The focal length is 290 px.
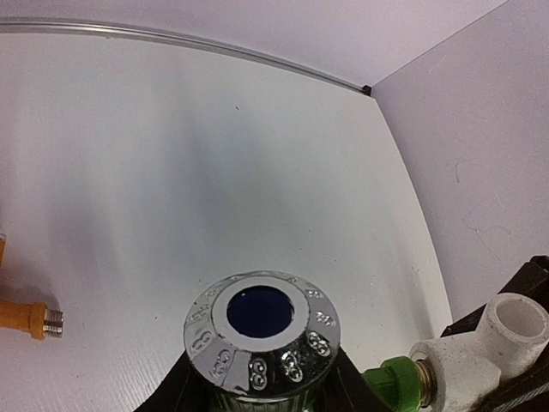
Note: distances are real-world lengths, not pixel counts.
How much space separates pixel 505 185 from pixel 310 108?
1.567 feet

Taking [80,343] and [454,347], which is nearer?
[454,347]

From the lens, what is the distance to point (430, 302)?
0.523 m

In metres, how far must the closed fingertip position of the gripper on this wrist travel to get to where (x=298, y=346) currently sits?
0.042

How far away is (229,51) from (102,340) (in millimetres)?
417

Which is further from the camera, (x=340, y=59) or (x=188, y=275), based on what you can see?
(x=340, y=59)

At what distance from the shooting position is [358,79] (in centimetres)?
66.7

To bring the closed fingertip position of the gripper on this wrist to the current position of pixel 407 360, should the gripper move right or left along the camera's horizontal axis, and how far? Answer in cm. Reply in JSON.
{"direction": "right", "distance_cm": 5.5}

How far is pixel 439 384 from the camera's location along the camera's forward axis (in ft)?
0.262

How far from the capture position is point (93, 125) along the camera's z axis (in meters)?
0.237

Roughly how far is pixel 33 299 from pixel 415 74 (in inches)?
32.45

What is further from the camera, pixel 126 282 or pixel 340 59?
pixel 340 59

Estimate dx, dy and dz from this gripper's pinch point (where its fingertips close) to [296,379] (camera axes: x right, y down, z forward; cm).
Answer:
(0.6, -1.4, -4.0)

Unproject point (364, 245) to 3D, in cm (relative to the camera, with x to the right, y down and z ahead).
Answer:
(15.2, 6.9, 43.4)

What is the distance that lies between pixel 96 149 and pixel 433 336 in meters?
0.656

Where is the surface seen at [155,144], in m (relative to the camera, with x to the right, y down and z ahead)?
(-0.111, -0.056, 0.274)

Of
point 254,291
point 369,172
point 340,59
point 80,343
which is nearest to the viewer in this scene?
point 254,291

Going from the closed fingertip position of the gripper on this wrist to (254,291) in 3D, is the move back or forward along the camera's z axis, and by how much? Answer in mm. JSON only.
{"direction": "back", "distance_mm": 24}

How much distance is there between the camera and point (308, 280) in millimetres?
337

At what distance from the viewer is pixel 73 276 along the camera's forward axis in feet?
0.616

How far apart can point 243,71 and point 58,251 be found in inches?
13.35

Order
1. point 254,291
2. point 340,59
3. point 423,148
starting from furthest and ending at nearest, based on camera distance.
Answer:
point 423,148 → point 340,59 → point 254,291

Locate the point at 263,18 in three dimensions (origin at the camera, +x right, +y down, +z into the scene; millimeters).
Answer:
(-5, -287, 399)

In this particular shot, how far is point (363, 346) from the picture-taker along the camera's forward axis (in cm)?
35.6

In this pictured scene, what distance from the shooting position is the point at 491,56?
48.1 cm

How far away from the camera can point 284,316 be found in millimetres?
64

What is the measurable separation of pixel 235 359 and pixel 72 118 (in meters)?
0.269
